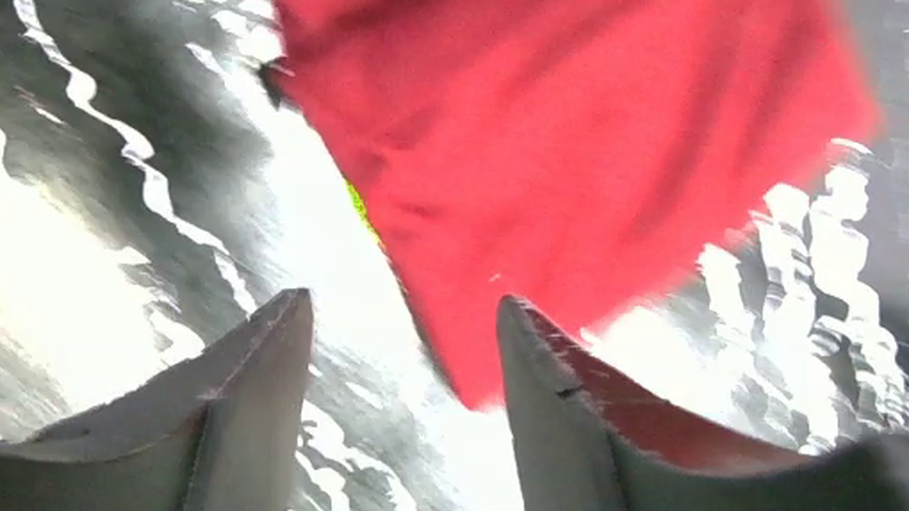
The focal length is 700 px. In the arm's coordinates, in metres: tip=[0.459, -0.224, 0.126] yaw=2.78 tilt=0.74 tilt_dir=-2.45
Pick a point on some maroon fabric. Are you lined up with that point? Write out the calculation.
Maroon fabric: pixel (565, 48)
Spot straight below the gripper: (281, 207)
Gap right in the image ~ 0.103 m
Gap up in the image ~ 0.056 m
Image right, in the arm's axes = (cos(yaw), sin(yaw)) = (cos(2.78), sin(2.78)) = (-0.935, 0.354)
Image up, in the arm's axes = (-sin(yaw), cos(yaw)) = (-0.354, -0.935)
Move = gap right * image right + gap up * image up = 0.103 * (-0.935, 0.354) + 0.056 * (-0.354, -0.935) = (-0.116, -0.016) m
New position = tip + move = (0.459, -0.224) + (-0.116, -0.016) = (0.343, -0.240) m
Distance to move = sqrt((-0.116)**2 + (-0.016)**2) = 0.117 m
Lined up (within 0.02 m)? 0.117 >= 0.02, so no
